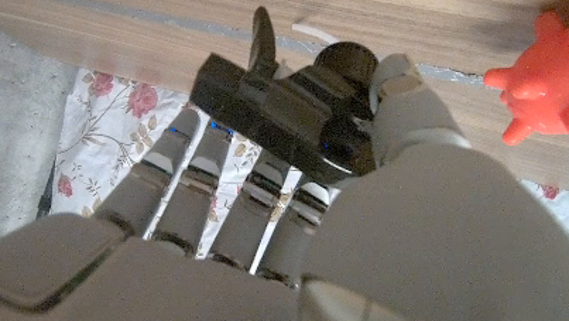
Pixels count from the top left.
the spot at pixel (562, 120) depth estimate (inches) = 6.9
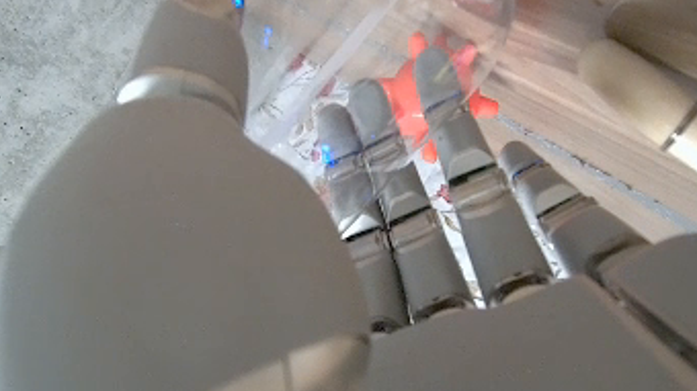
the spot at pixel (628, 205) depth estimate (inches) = 11.8
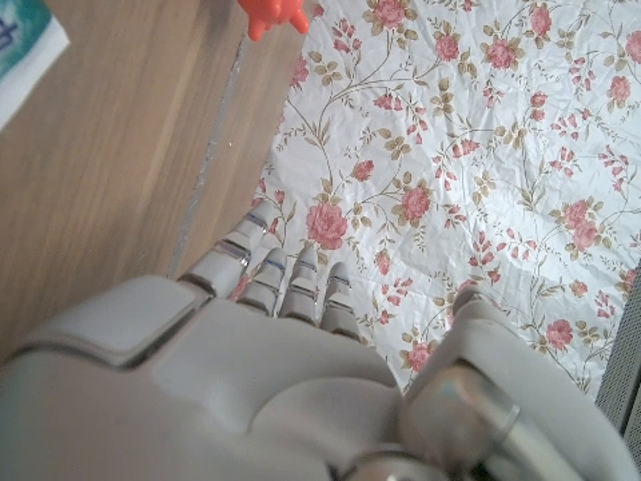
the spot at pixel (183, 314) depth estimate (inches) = 2.8
